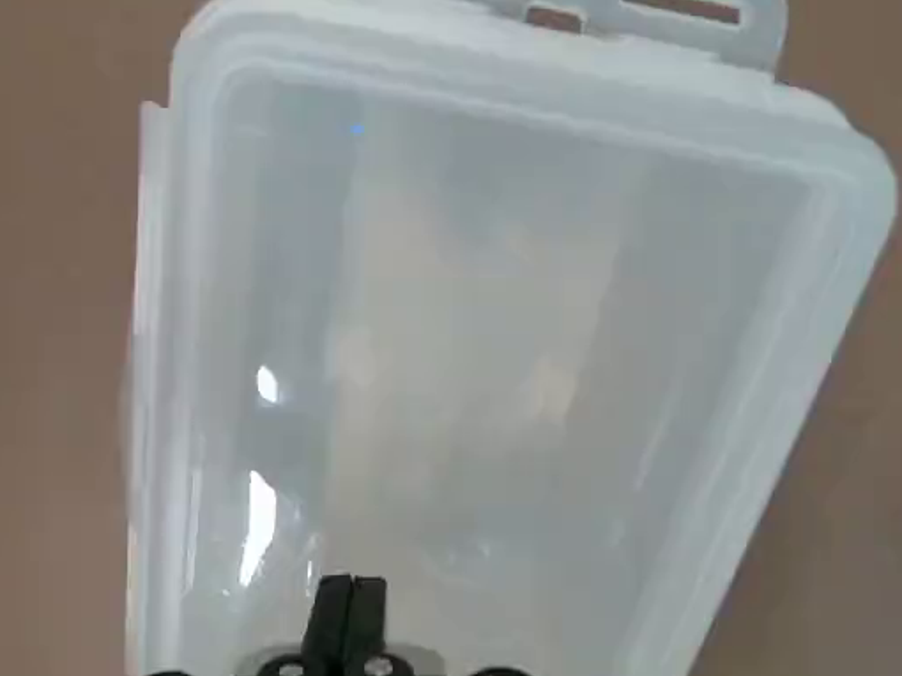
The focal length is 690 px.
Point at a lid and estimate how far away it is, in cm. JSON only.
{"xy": [501, 287], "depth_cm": 25.9}
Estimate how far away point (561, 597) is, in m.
0.302
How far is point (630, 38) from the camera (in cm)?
14.8
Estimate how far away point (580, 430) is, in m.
0.279
